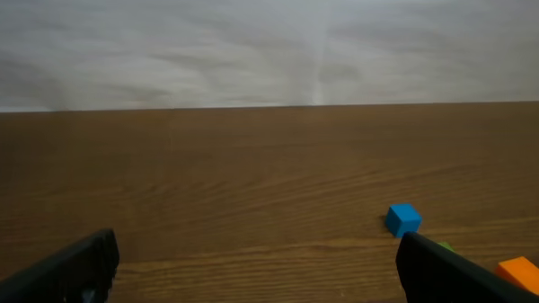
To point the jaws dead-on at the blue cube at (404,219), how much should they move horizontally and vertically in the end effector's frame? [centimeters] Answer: To line the gripper up with the blue cube at (404,219) in its own frame, it should move 16.0 centimeters to the right and 15.3 centimeters down.
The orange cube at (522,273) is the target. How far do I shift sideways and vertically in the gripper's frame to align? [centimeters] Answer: You'd move 19.4 centimeters to the right and 10.9 centimeters down.
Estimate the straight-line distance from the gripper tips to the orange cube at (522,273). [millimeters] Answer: Close to 240 millimeters.
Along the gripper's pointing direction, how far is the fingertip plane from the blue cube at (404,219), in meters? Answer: It's 0.196 meters.
